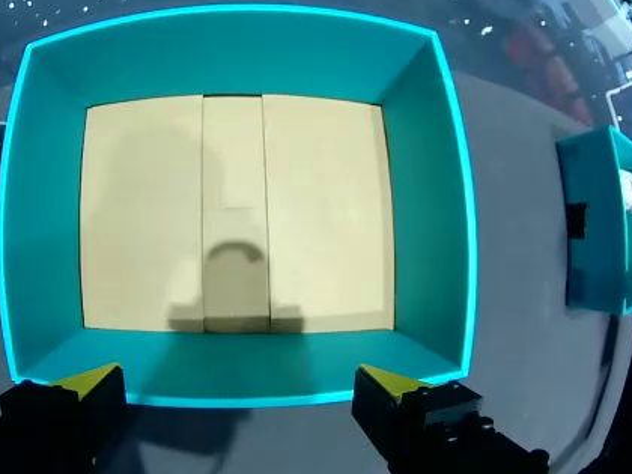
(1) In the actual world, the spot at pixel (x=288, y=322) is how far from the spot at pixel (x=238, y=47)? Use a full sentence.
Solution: Measured in 3D, the distance from the spot at pixel (x=288, y=322) to the spot at pixel (x=238, y=47) is 27.8 centimetres.
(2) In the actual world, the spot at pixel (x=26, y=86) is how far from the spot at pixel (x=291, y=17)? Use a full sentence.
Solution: Measured in 3D, the distance from the spot at pixel (x=26, y=86) to the spot at pixel (x=291, y=17) is 23.5 centimetres.
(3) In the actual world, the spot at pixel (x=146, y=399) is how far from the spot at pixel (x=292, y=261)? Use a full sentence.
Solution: Measured in 3D, the distance from the spot at pixel (x=146, y=399) to the spot at pixel (x=292, y=261) is 20.1 centimetres.
